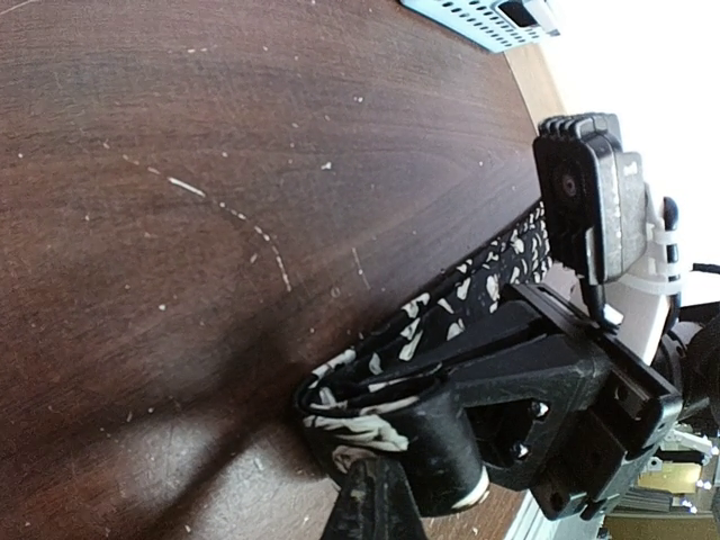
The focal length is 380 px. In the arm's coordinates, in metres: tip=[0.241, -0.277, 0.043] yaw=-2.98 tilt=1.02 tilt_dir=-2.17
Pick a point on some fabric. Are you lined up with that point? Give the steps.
Fabric: pixel (366, 404)
Spot straight below the gripper: (320, 460)
Gap right in the picture ≈ -0.004 m
Gap up in the picture ≈ 0.020 m
Picture right, in the arm's axes = (cos(yaw), sin(yaw)) = (cos(-2.98), sin(-2.98)) = (-0.987, -0.161)
Picture up, in the arm's axes = (-sin(yaw), cos(yaw)) = (0.161, -0.987)
Move = gap right × picture right + gap up × picture up = -0.004 × (-0.987, -0.161) + 0.020 × (0.161, -0.987) = (0.007, -0.019) m
New position = tip + move = (0.241, -0.277) + (0.007, -0.019) = (0.248, -0.296) m
Distance to move = √(0.007² + (-0.019)²) = 0.02025 m
Lined up (within 0.02 m)? 0.02025 ≥ 0.02, so no
